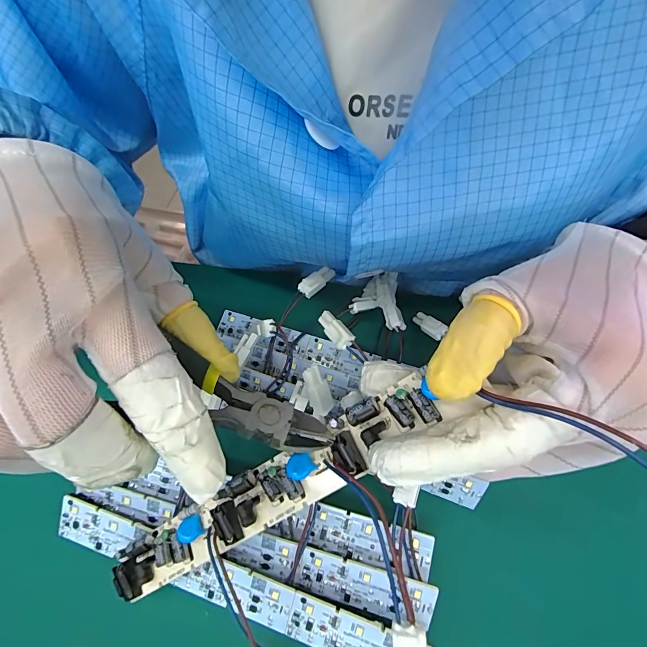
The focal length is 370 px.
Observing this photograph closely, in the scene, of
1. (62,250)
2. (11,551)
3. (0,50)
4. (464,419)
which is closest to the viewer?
(62,250)

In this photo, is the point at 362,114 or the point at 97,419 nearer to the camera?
the point at 97,419

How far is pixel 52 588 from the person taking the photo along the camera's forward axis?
0.426m

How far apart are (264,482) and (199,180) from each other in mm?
222

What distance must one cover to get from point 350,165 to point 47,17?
199 mm

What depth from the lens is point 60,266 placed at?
0.099m

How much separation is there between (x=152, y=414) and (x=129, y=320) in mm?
28

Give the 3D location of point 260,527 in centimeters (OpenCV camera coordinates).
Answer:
(-2.7, 8.6, 15.5)

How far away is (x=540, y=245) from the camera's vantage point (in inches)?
7.89

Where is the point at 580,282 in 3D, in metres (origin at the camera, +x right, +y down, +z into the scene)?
(0.094, -0.015, 0.135)

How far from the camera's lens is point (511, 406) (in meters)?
0.116

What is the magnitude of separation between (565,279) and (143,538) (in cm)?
21.3

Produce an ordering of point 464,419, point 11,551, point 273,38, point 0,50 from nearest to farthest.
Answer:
point 464,419 < point 273,38 < point 0,50 < point 11,551

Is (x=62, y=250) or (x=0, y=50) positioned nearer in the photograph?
(x=62, y=250)

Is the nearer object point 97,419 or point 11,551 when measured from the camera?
point 97,419

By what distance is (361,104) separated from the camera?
0.553ft

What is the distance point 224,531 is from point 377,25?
21.7cm

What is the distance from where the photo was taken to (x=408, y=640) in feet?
0.371

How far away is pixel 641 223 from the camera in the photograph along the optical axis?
19.1cm

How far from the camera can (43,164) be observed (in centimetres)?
13.4

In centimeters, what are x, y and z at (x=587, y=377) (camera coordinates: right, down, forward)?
(7.9, 1.6, 11.1)

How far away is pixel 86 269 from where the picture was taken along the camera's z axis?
0.102 metres

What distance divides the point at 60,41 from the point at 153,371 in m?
0.240
